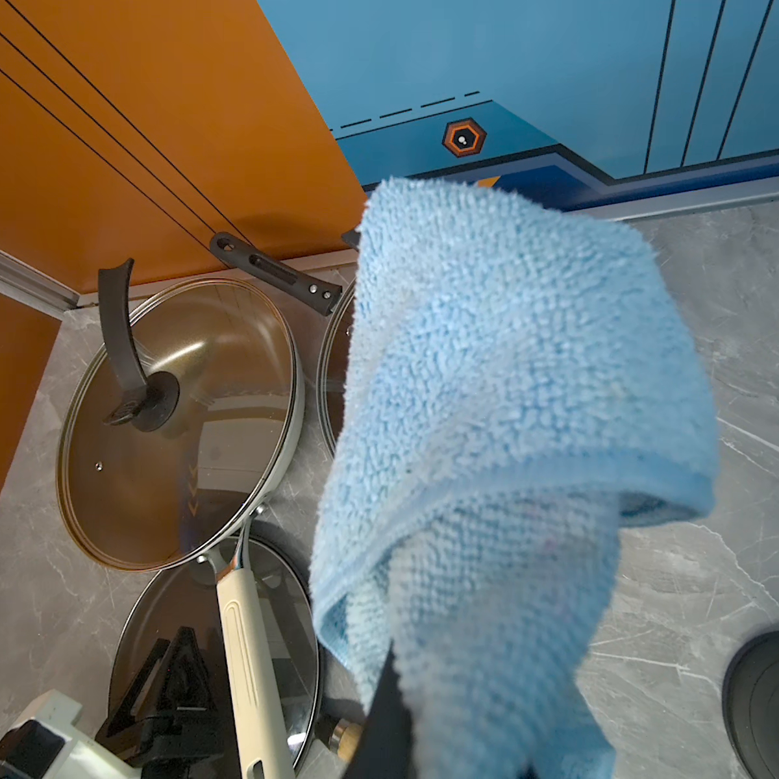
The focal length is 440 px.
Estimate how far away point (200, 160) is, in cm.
50.4
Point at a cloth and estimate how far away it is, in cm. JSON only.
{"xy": [528, 433], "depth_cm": 6.8}
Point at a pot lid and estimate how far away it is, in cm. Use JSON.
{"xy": [160, 480], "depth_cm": 51.6}
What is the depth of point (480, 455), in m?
0.069
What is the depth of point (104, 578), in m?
0.543
